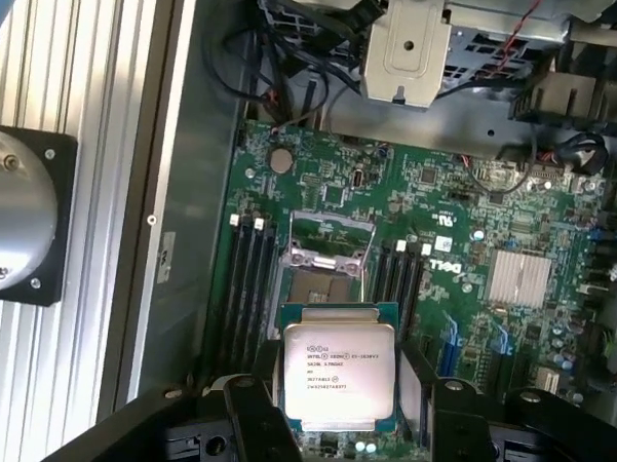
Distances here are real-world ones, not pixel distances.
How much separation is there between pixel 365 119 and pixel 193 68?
168 millimetres

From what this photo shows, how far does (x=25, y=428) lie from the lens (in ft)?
1.26

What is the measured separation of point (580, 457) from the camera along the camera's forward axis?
0.08 meters

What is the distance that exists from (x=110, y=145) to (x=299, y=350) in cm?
31.9

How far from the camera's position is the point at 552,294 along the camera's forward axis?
33.2cm

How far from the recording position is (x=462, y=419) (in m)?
0.09

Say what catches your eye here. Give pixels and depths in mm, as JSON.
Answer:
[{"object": "cpu cover", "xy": [330, 232], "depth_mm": 339}]

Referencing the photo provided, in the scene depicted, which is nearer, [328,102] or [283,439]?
[283,439]

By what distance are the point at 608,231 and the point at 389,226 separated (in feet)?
0.57

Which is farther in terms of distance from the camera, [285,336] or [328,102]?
[328,102]

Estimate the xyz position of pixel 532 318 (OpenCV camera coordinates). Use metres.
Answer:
(0.186, 0.073, 0.334)

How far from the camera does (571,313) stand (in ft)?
1.09

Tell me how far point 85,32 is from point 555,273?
0.46 meters

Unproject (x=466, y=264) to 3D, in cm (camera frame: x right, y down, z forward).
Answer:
(13.1, 2.8, 33.5)

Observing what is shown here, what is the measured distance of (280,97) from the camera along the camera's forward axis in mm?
342

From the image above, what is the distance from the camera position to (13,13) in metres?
0.37

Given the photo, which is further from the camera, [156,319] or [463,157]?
[463,157]

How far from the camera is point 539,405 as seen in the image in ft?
0.32
